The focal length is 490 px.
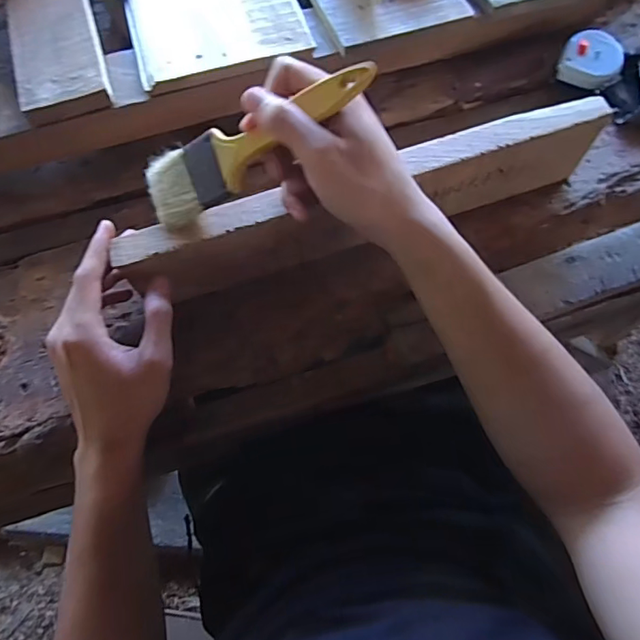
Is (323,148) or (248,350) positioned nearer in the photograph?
(323,148)

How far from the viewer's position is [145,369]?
0.343 metres

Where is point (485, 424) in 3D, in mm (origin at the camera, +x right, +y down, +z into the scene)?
(124, 78, 369)

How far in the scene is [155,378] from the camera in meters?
0.349

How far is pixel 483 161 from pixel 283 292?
0.189 meters

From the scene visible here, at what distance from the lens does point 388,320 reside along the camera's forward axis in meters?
0.434

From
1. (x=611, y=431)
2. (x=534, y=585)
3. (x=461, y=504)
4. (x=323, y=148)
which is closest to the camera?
(x=323, y=148)

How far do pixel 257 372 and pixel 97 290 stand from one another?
0.140 meters

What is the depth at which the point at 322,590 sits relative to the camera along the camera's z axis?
362 millimetres

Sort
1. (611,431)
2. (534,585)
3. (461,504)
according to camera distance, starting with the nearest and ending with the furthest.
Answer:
(611,431) < (534,585) < (461,504)

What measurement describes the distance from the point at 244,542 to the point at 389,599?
15.8 centimetres

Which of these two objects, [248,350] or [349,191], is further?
[248,350]

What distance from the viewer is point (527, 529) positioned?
44.2 centimetres

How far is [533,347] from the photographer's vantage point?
0.322 metres

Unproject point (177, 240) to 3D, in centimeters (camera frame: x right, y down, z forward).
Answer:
(-10.3, -5.7, 35.7)

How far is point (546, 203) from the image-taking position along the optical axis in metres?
0.449

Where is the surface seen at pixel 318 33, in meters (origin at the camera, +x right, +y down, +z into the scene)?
(-0.001, -0.265, 0.456)

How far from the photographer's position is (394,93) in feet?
1.676

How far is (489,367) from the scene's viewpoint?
33.6 centimetres

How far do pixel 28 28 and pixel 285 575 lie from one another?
512 millimetres

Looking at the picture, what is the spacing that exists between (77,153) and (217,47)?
0.167 m

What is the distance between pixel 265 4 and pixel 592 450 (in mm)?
463

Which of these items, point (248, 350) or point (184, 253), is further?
point (248, 350)
